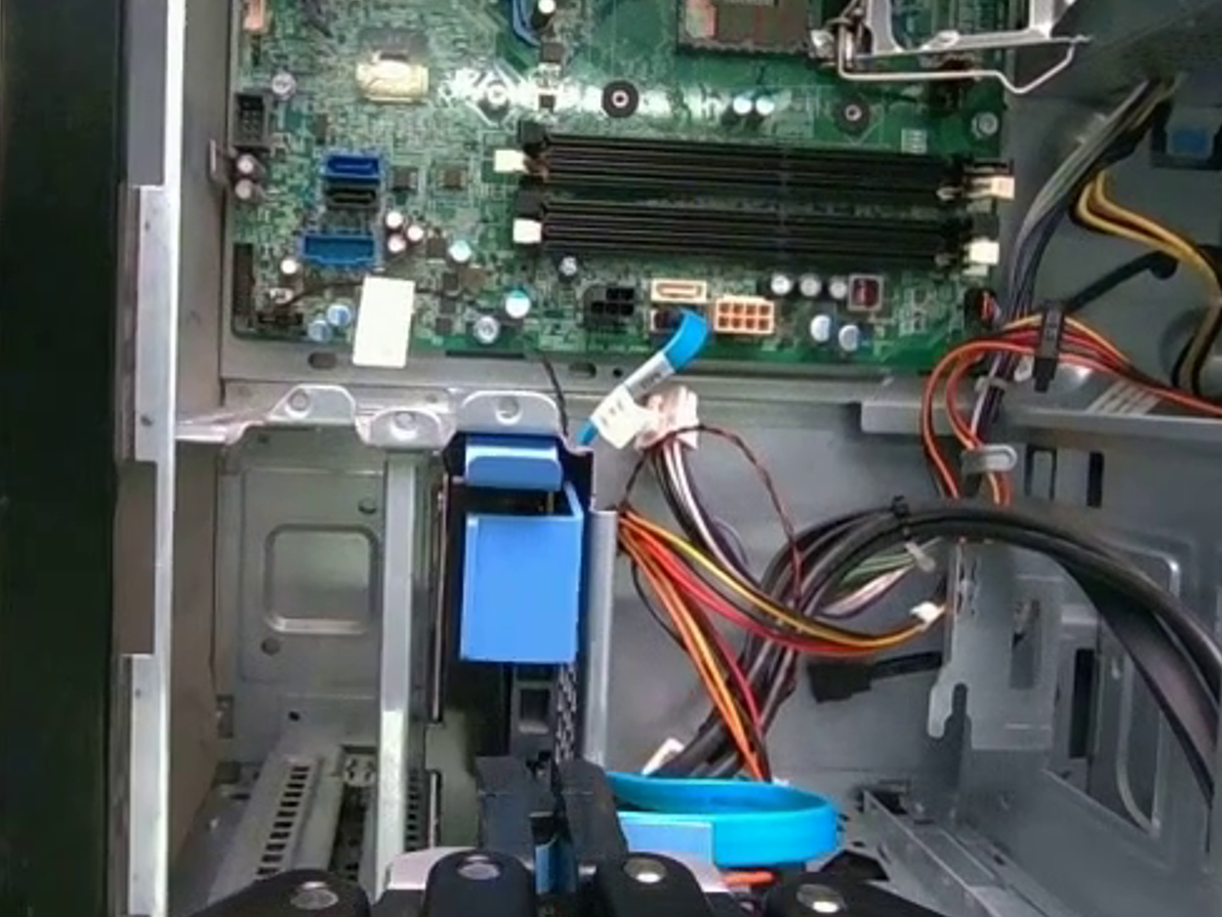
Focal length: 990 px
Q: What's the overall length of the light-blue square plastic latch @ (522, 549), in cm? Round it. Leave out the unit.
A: 4
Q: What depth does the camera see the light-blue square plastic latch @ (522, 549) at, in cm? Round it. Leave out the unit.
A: 17
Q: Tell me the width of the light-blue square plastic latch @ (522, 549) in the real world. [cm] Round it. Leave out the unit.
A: 2
